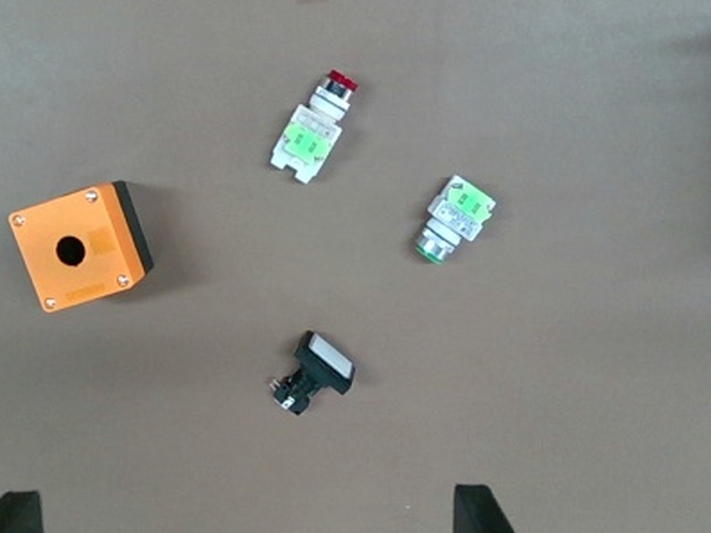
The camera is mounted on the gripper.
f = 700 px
camera to the spot at 437,279 distance pls
No need to be exact.

It's 56cm away.

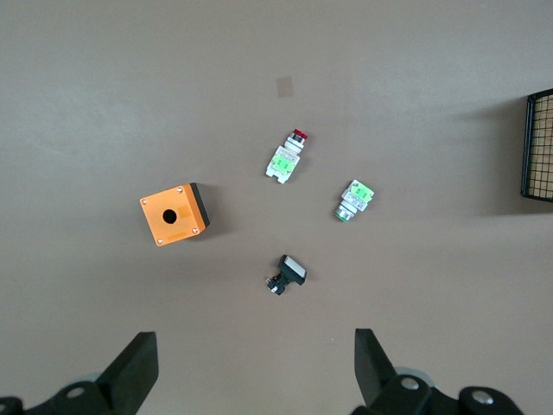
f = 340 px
camera to the spot at 525,309 distance pls
No need to be exact.

It's 56cm away.

